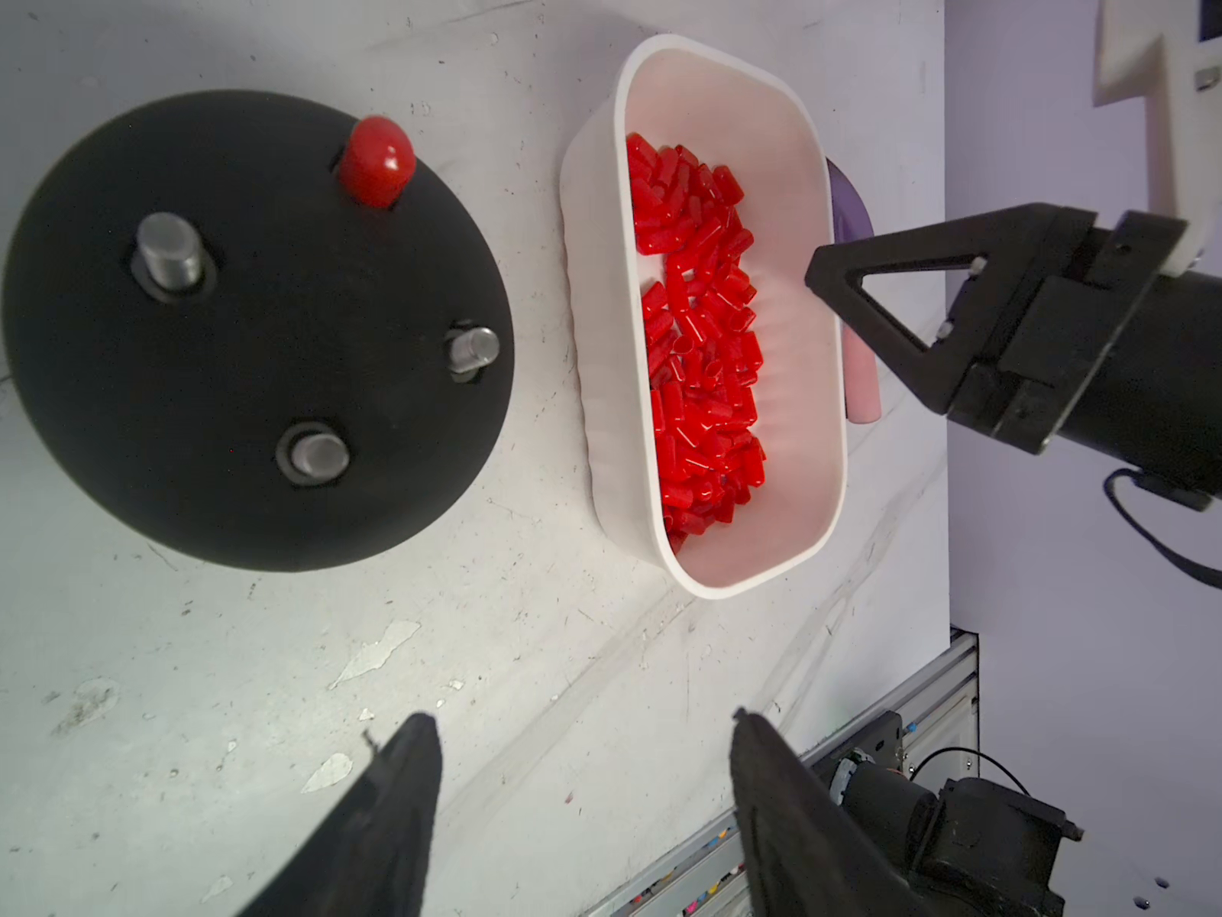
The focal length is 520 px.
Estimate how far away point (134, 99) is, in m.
0.173
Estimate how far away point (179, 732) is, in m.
0.182
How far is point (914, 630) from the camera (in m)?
0.531
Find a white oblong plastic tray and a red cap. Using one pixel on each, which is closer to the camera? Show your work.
White oblong plastic tray: pixel (690, 97), depth ≈ 27.0 cm
Red cap: pixel (379, 163), depth ≈ 10.0 cm
Depths: 10.0 < 27.0
Answer: red cap
